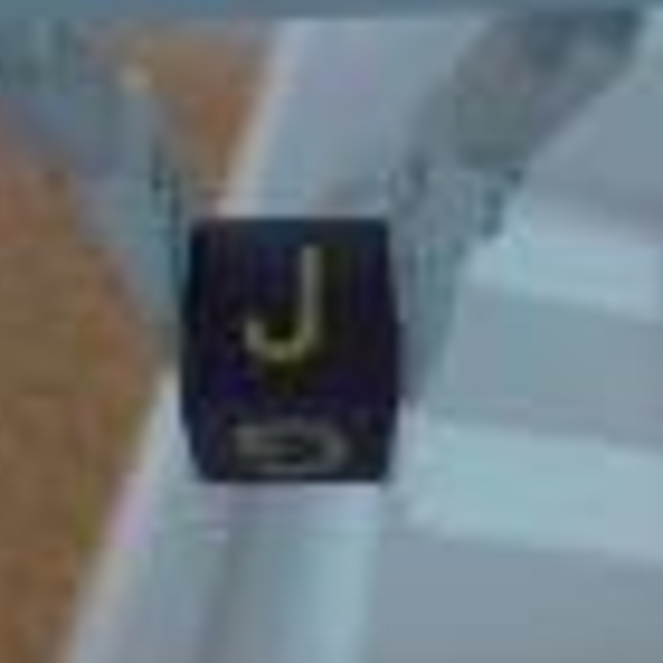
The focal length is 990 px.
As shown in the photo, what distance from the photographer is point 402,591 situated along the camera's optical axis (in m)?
0.346

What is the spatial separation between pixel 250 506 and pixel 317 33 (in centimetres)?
18.3

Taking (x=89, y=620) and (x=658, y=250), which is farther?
(x=658, y=250)

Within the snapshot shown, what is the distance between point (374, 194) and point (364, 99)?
50 mm

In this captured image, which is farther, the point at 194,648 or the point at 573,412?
the point at 573,412

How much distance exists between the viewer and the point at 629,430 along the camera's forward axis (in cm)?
40.7

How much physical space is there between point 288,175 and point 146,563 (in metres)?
0.202

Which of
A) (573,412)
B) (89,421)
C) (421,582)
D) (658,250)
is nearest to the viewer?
(421,582)

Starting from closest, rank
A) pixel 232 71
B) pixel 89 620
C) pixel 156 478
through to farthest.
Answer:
pixel 89 620
pixel 156 478
pixel 232 71

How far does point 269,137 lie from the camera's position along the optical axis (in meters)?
0.342

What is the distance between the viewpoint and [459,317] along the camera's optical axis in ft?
1.407

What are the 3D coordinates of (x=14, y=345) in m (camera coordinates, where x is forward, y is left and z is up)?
(0.392, 0.124, -0.006)

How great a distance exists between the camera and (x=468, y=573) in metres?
0.355

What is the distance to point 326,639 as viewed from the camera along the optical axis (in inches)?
13.01

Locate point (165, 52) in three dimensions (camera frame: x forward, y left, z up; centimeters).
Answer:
(52.4, 8.6, 14.6)

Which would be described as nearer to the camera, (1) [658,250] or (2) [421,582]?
(2) [421,582]

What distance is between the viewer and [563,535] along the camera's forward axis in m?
0.371

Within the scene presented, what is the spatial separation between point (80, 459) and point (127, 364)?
0.046 meters

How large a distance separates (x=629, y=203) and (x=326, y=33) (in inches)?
7.02

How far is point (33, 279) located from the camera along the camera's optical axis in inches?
16.31

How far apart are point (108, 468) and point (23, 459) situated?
30mm

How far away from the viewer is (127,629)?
9.15 inches

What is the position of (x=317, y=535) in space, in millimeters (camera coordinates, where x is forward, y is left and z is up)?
(354, 5, -73)
